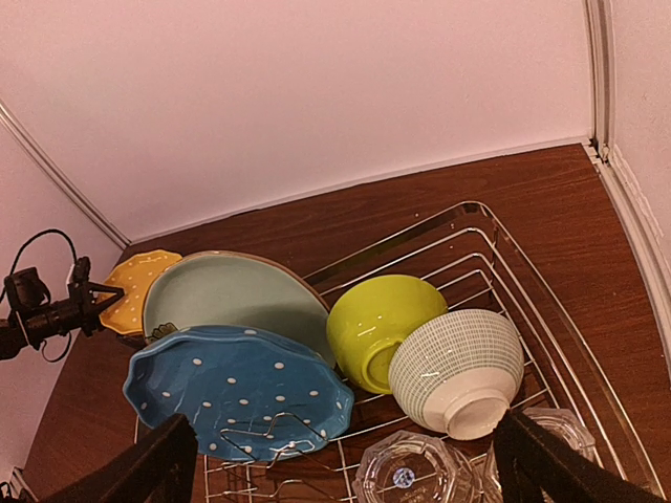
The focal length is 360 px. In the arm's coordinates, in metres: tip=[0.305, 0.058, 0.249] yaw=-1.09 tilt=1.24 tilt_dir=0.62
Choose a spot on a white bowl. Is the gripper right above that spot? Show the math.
White bowl: pixel (455, 372)
Going straight down, the gripper lands at: (433, 483)
Error right in the image ≈ 0.024 m
Error up in the image ≈ 0.071 m
Image right, in the arm's axes = (cos(yaw), sin(yaw)) = (cos(-1.09), sin(-1.09)) = (0.462, -0.887)
Image up, in the arm's axes = (-sin(yaw), cos(yaw)) = (0.887, 0.462)
Move = error right · image right + error up · image up = 0.024 · (0.462, -0.887) + 0.071 · (0.887, 0.462) = (0.074, 0.012) m
Goal = tip + move = (0.305, 0.058) + (0.074, 0.012) = (0.379, 0.070) m
Distance to move = √(0.074² + 0.012²) = 0.075 m
Lined up (within 0.02 m)? 0.075 ≥ 0.02, so no
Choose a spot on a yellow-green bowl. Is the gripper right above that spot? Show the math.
Yellow-green bowl: pixel (385, 308)
Going straight down, the gripper lands at: (433, 483)
Error right in the image ≈ -0.018 m
Error up in the image ≈ 0.134 m
Image right, in the arm's axes = (cos(yaw), sin(yaw)) = (cos(-1.09), sin(-1.09)) = (0.462, -0.887)
Image up, in the arm's axes = (-sin(yaw), cos(yaw)) = (0.887, 0.462)
Move = error right · image right + error up · image up = -0.018 · (0.462, -0.887) + 0.134 · (0.887, 0.462) = (0.111, 0.078) m
Goal = tip + move = (0.305, 0.058) + (0.111, 0.078) = (0.416, 0.136) m
Distance to move = √(0.111² + 0.078²) = 0.136 m
Lined up (within 0.02 m)? 0.136 ≥ 0.02, so no
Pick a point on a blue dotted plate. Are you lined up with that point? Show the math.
Blue dotted plate: pixel (229, 377)
Going straight down, the gripper lands at: (433, 483)
Error right in the image ≈ -0.143 m
Error up in the image ≈ 0.088 m
Image right, in the arm's axes = (cos(yaw), sin(yaw)) = (cos(-1.09), sin(-1.09)) = (0.462, -0.887)
Image up, in the arm's axes = (-sin(yaw), cos(yaw)) = (0.887, 0.462)
Move = error right · image right + error up · image up = -0.143 · (0.462, -0.887) + 0.088 · (0.887, 0.462) = (0.012, 0.167) m
Goal = tip + move = (0.305, 0.058) + (0.012, 0.167) = (0.317, 0.225) m
Distance to move = √(0.012² + 0.167²) = 0.167 m
Lined up (within 0.02 m)? 0.167 ≥ 0.02, so no
